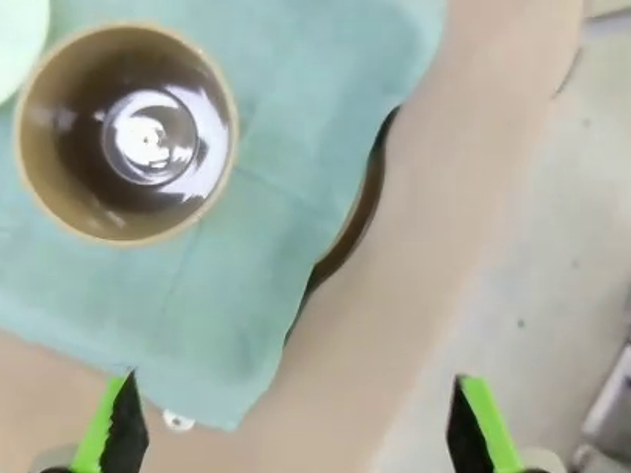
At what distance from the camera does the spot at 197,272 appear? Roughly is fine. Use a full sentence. Measured from the camera, the spot at 197,272 is 371mm away.
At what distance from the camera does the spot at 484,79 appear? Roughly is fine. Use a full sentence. Measured from the camera, the spot at 484,79 is 405mm away.
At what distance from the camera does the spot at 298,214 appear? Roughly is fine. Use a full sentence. Measured from the camera, the spot at 298,214 is 377mm away.
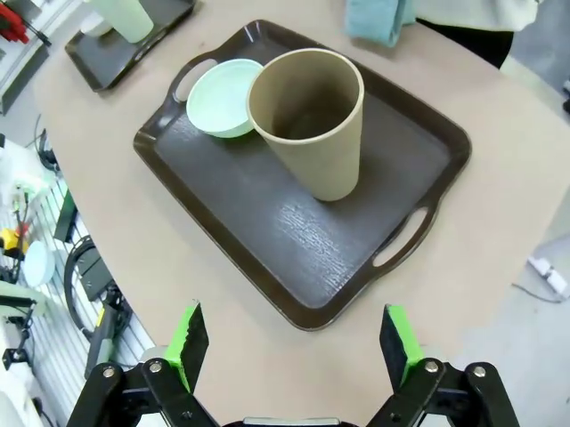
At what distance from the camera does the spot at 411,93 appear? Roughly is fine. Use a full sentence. Measured from the camera, the spot at 411,93 is 372mm away.
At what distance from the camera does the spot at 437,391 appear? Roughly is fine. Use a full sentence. Measured from the camera, the spot at 437,391 is 84mm away.
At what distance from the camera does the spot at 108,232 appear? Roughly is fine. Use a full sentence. Measured from the camera, the spot at 108,232 is 444mm away.
